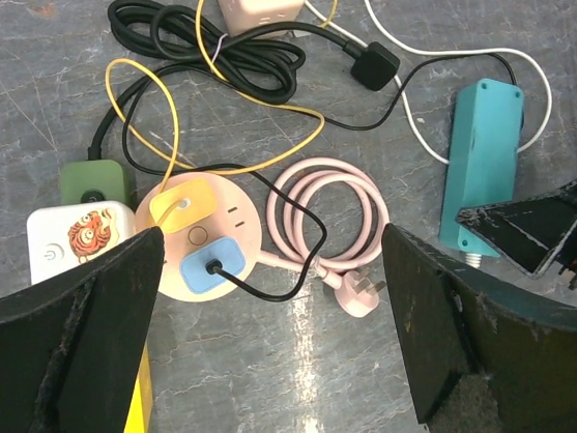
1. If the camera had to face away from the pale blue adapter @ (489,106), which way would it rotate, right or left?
left
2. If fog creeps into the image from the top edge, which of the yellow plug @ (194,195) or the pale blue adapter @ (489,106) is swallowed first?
the pale blue adapter
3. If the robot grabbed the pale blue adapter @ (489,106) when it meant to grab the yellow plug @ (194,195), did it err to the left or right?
right
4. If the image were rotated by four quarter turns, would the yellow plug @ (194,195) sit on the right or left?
left
